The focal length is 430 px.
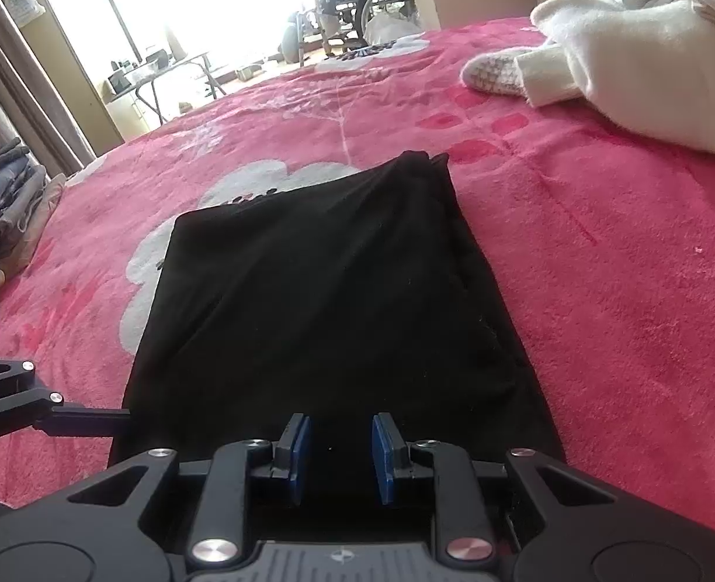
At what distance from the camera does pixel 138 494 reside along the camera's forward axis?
66 mm

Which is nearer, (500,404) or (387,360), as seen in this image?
(500,404)

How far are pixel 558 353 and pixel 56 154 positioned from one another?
185.7 cm

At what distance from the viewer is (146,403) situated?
0.783 ft

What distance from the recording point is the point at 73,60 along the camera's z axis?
1.500 m

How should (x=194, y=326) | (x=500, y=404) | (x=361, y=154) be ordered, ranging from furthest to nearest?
(x=361, y=154) → (x=194, y=326) → (x=500, y=404)

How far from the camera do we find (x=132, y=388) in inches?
9.83

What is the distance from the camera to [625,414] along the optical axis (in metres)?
0.169

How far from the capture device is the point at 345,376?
0.214 meters

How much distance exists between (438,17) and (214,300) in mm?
1693

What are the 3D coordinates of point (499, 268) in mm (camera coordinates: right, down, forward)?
(85, -14, 253)

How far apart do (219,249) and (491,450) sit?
0.250 metres

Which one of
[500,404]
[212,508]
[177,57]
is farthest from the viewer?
[177,57]

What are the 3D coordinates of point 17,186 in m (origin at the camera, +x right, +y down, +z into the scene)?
(-0.565, -0.188, 0.554)

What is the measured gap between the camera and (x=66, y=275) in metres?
0.432

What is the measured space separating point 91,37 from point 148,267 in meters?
2.180

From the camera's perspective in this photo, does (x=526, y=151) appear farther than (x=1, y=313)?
No

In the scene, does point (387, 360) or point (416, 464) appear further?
point (387, 360)

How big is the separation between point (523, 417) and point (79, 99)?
2.174 meters

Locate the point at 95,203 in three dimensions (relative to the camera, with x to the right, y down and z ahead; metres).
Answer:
(-0.382, -0.134, 0.552)

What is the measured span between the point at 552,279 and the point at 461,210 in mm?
91

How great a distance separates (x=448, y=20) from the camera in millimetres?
1496

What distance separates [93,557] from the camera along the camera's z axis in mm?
48
